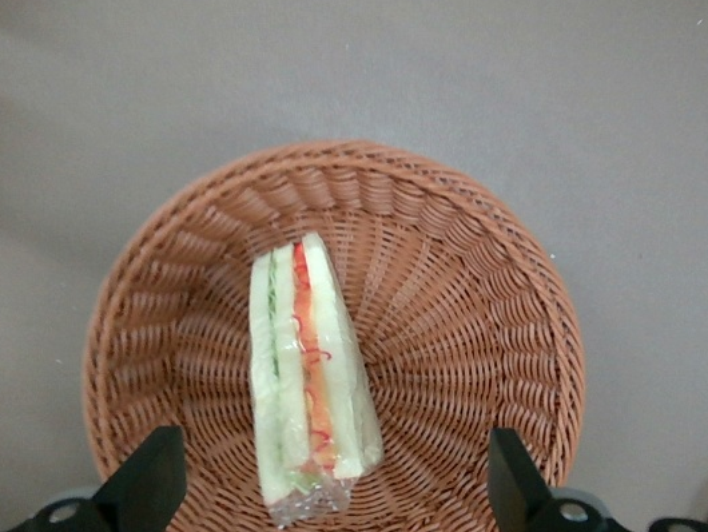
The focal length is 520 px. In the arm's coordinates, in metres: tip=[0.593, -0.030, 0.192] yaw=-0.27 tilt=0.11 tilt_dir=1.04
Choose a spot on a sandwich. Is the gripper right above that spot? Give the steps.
Sandwich: at (306, 370)
Where the gripper would land: (348, 362)
Gap right in the picture ≈ -0.020 m
Gap up in the picture ≈ -0.002 m
Picture right, in the arm's axes = (cos(yaw), sin(yaw)) = (cos(-0.27), sin(-0.27)) = (0.964, -0.267)
Picture up, in the arm's axes = (-sin(yaw), cos(yaw)) = (0.267, 0.964)
Move = gap right × picture right + gap up × picture up = -0.020 × (0.964, -0.267) + (-0.002) × (0.267, 0.964) = (-0.020, 0.003) m
Target = tip + move = (0.593, -0.030) + (-0.020, 0.003) = (0.573, -0.027) m
Distance to move = √((-0.020)² + 0.003²) = 0.02022 m
Lined up (within 0.02 m)? 0.02022 ≥ 0.02, so no
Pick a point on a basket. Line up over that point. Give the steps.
Basket: at (482, 290)
Where the gripper would land: (348, 362)
Gap right in the picture ≈ 0.087 m
Gap up in the picture ≈ 0.027 m
Picture right, in the arm's axes = (cos(yaw), sin(yaw)) = (cos(-0.27), sin(-0.27)) = (0.964, -0.267)
Picture up, in the arm's axes = (-sin(yaw), cos(yaw)) = (0.267, 0.964)
Move = gap right × picture right + gap up × picture up = 0.087 × (0.964, -0.267) + 0.027 × (0.267, 0.964) = (0.091, 0.003) m
Target = tip + move = (0.593, -0.030) + (0.091, 0.003) = (0.684, -0.027) m
Distance to move = √(0.091² + 0.003²) = 0.091 m
Lined up before moving (within 0.02 m)? 0.091 ≥ 0.02, so no
